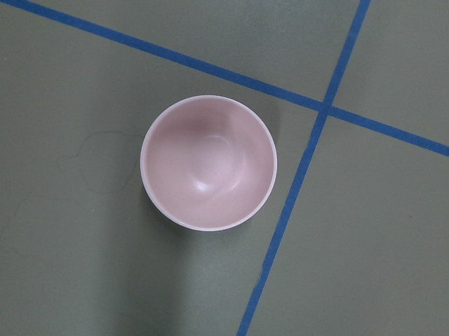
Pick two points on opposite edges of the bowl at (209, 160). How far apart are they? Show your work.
Actual size ≈ 12.4 cm
Opposite edges: (208, 95), (208, 230)
Size in pixels = 230 − 95 = 135 px
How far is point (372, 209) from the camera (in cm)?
34.8
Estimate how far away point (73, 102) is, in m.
0.337
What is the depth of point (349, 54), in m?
0.334
